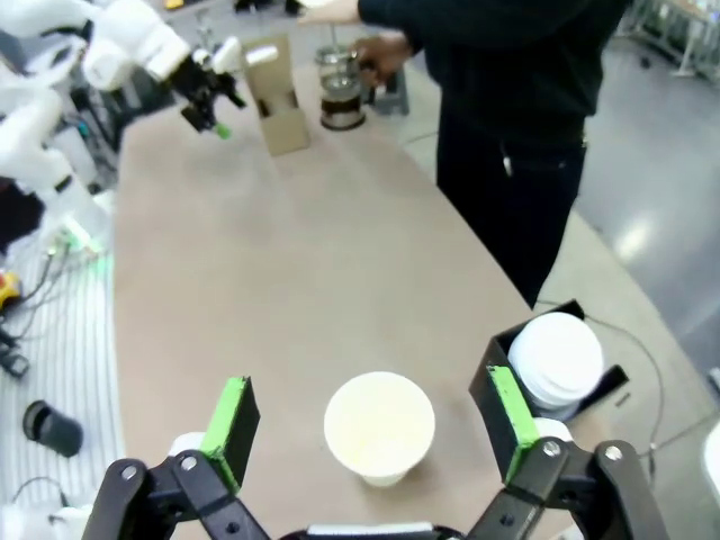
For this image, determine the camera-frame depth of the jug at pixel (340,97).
78.4 cm
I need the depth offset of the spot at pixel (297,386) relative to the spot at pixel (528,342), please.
15.4 cm
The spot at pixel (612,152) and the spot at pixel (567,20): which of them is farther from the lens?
the spot at pixel (612,152)
